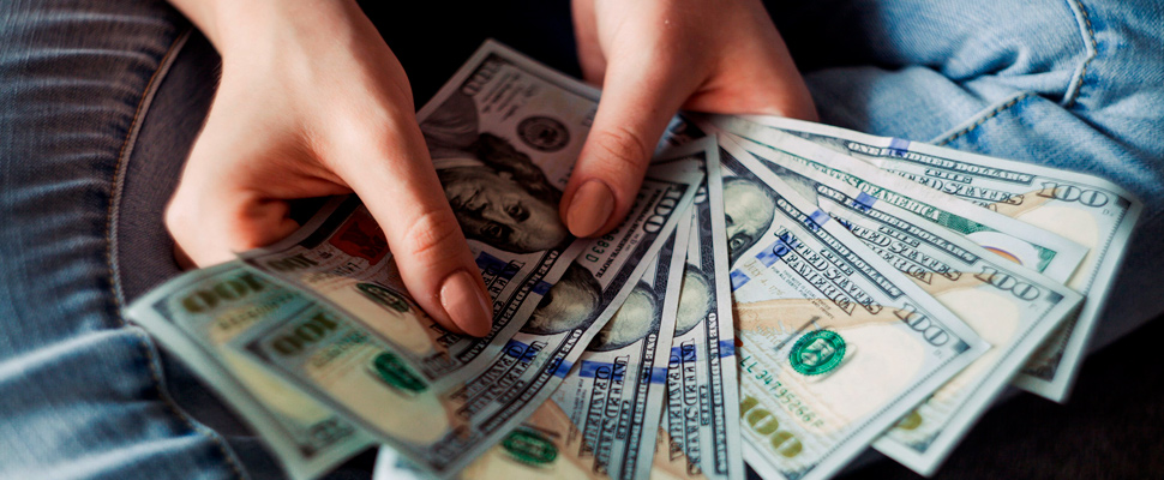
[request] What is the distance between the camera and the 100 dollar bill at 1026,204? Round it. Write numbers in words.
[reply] Twenty-two centimetres
